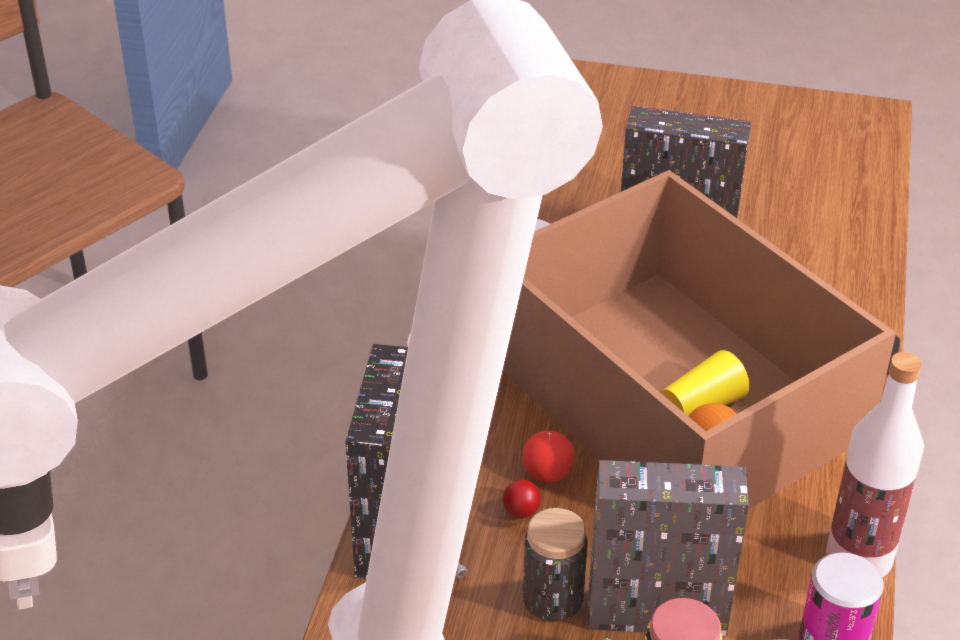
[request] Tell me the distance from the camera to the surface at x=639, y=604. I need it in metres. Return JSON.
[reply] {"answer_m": 1.74}
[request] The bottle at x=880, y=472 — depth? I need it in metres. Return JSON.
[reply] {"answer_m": 1.71}
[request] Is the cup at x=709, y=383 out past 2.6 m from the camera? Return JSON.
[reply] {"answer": false}
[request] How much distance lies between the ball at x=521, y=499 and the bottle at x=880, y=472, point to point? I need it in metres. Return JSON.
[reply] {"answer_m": 0.41}
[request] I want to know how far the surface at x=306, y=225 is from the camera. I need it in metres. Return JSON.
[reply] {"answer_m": 1.17}
